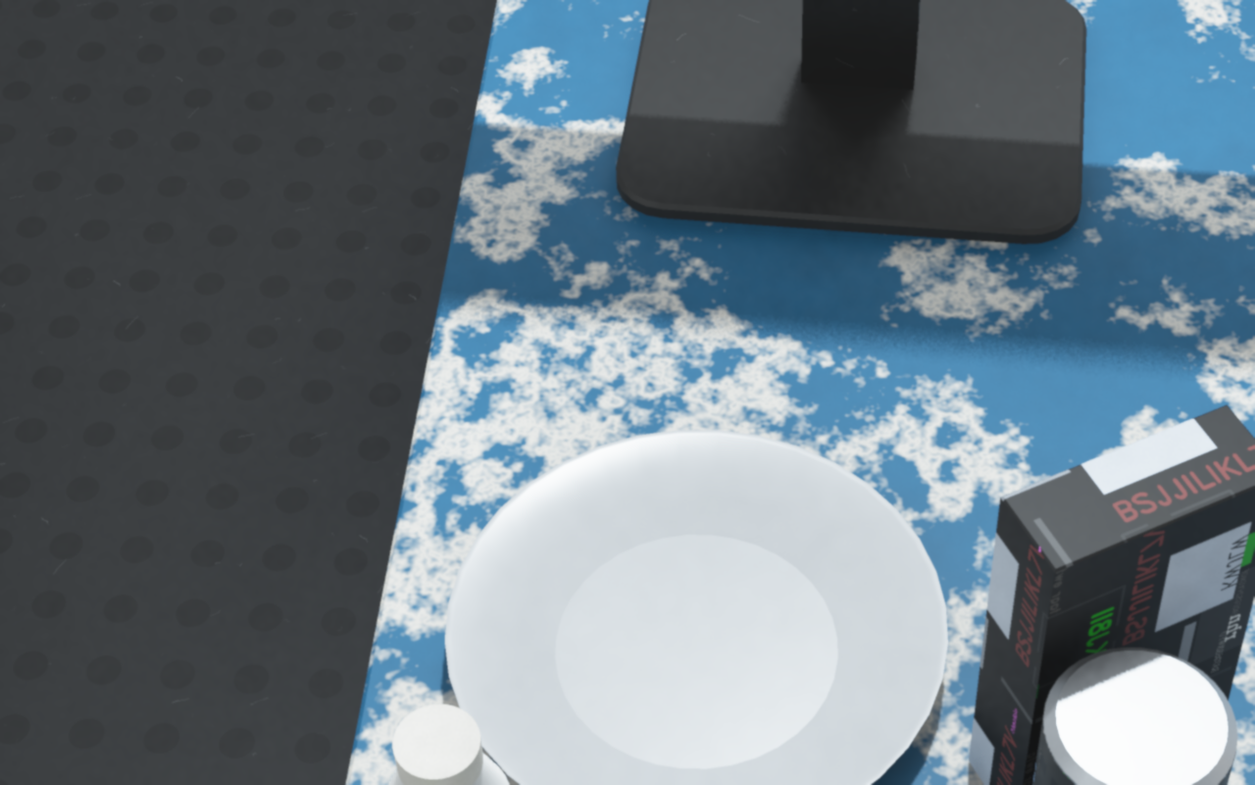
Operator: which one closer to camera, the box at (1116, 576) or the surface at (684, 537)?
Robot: box at (1116, 576)
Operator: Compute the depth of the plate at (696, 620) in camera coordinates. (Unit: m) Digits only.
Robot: 1.058
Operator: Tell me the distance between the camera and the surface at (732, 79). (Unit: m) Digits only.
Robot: 1.259
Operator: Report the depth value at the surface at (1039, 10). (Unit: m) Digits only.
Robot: 1.283
